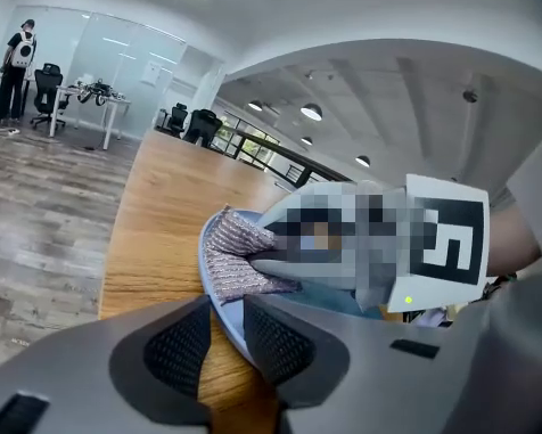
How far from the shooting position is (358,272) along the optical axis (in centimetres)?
14.0

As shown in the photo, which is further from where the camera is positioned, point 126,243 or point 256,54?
point 256,54

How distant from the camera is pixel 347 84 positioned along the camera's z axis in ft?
12.165

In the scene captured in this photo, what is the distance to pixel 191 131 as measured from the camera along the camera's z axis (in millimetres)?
2253

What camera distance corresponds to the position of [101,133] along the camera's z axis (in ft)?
6.721

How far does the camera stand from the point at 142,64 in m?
2.035

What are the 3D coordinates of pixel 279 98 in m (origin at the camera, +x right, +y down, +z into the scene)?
(0.485, -4.368, 5.669)

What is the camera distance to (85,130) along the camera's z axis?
1790 millimetres

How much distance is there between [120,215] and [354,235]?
235 millimetres

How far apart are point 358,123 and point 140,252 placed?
678.4 centimetres

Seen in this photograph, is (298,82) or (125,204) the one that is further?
(298,82)

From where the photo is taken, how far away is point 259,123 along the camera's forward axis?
6034mm

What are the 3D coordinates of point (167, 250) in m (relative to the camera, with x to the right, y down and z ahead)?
(-0.101, 0.034, 0.149)

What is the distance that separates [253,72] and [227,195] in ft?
11.163

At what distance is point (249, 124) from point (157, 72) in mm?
3970

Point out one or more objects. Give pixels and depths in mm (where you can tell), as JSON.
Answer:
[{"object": "scrubber", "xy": [237, 251], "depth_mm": 156}, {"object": "person", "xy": [18, 73]}]

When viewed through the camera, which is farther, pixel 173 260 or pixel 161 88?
pixel 161 88

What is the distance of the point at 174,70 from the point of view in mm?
2471
